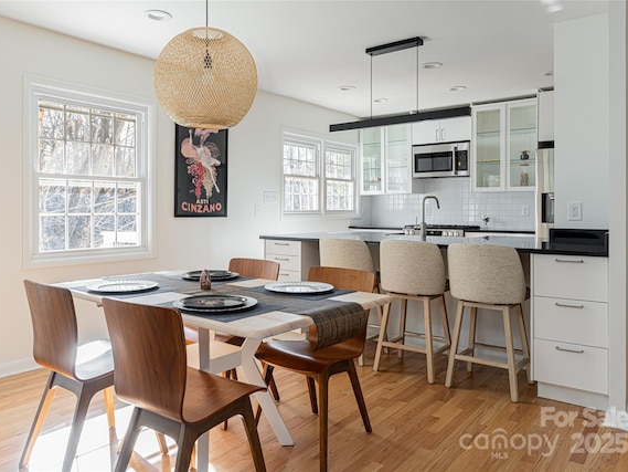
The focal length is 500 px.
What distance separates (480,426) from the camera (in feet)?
8.50

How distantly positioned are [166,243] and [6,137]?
150cm

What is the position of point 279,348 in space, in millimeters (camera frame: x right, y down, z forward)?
(-169, 554, 2444)

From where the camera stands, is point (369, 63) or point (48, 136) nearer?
point (48, 136)

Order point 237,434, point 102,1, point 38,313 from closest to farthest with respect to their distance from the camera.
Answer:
point 38,313 < point 237,434 < point 102,1

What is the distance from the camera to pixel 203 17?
130 inches

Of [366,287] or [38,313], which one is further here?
[366,287]

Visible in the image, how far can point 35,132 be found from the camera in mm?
3495

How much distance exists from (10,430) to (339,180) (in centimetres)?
491

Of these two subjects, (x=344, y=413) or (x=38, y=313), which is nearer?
(x=38, y=313)

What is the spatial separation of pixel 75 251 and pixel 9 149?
860mm

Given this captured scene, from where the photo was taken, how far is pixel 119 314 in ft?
5.40

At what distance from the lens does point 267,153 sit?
542 centimetres

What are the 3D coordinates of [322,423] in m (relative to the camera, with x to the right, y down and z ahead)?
(0.04, 0.79, 2.11)

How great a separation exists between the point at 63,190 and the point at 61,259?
0.52 meters

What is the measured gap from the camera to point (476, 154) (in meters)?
5.80

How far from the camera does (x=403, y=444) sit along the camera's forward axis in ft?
7.80

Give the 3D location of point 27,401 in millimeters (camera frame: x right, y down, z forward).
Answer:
(-1696, 978, 2897)

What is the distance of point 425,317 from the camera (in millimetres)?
3272

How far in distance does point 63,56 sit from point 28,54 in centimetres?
25

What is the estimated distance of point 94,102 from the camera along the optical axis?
3836 millimetres

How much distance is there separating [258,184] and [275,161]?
37 centimetres

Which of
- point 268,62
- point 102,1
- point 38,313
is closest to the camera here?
point 38,313
